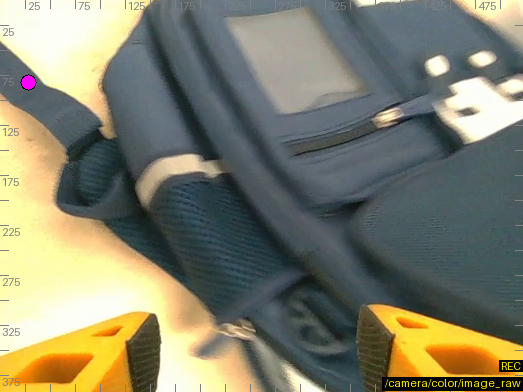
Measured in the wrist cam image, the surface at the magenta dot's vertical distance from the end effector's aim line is one inch up.
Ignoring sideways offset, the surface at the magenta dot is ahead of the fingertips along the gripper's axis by six inches.
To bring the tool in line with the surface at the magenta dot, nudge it left.
